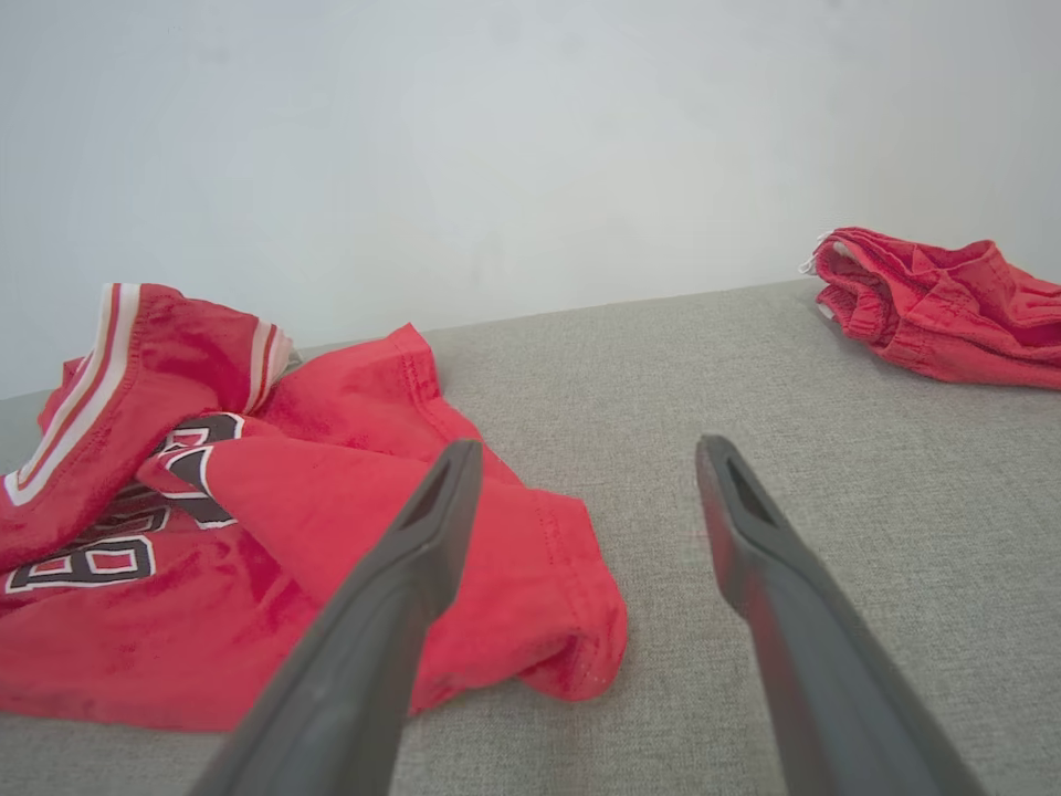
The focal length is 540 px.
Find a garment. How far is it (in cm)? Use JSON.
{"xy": [967, 322], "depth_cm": 27.6}
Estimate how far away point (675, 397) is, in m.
0.310
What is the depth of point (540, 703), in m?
0.179
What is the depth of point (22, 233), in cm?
58.7
